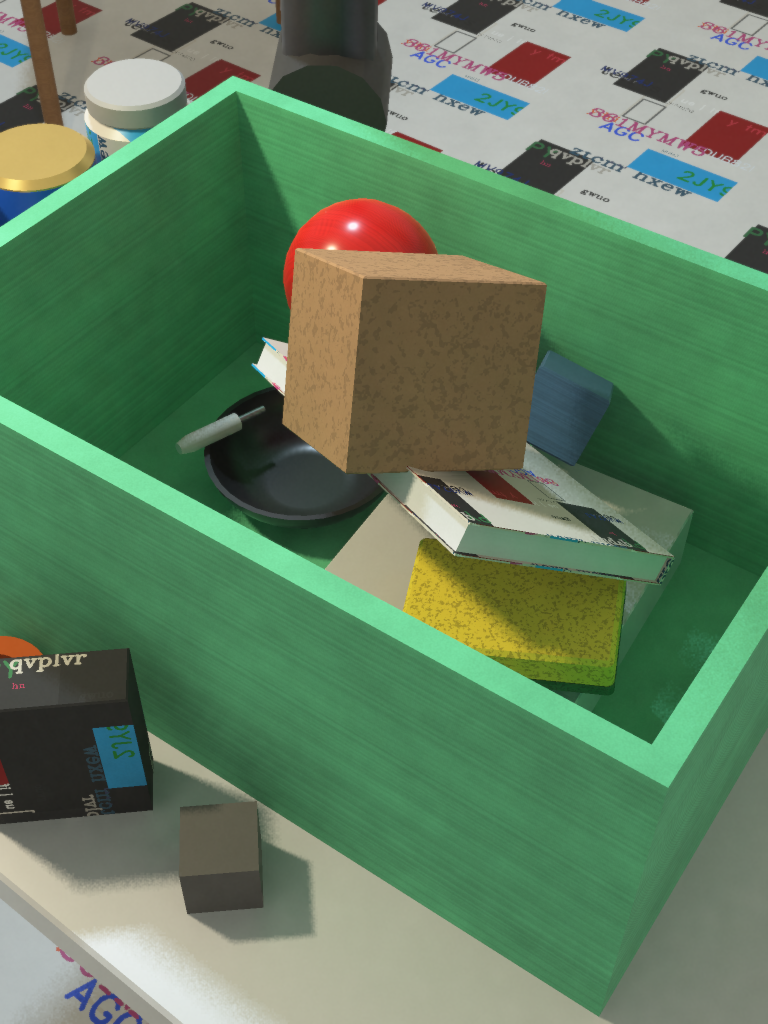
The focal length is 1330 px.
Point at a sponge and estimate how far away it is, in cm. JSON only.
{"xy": [523, 616], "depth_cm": 57.1}
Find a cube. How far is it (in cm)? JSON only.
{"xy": [221, 857], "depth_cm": 54.0}
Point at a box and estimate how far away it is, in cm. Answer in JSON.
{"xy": [411, 360], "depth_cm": 50.7}
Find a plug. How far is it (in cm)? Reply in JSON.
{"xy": [215, 431], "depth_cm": 70.1}
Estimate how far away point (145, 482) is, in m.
0.493
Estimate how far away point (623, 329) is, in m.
0.636
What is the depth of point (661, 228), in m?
1.952
